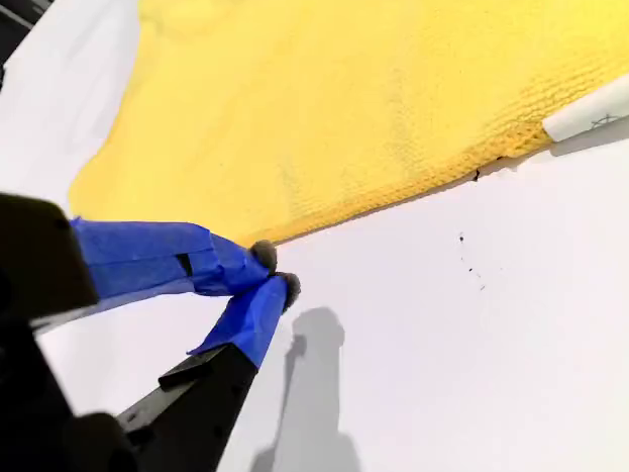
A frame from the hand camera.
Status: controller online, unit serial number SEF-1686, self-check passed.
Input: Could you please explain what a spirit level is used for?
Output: A spirit level is used to check whether a surface is perfectly horizontal or vertical.
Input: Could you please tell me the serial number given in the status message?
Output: The serial number is SEF-1686.
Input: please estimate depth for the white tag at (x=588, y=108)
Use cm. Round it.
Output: approx. 12 cm
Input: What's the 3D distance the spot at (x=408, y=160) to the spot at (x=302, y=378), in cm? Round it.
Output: approx. 9 cm
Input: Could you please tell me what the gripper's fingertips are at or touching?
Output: The fingertips are right at the edge of a piece of yellow fabric.
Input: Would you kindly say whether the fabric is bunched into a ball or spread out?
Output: Spread out
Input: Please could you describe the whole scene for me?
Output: A yellow, knitted-looking cloth lies on a white surface, with a white tag at its edge on the right. A black gripper with blue-wrapped fingers and dark tips reaches in from the left and casts a shadow. A few small dark specks are scattered on the surface.
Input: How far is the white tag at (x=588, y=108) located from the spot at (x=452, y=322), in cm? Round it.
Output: approx. 7 cm
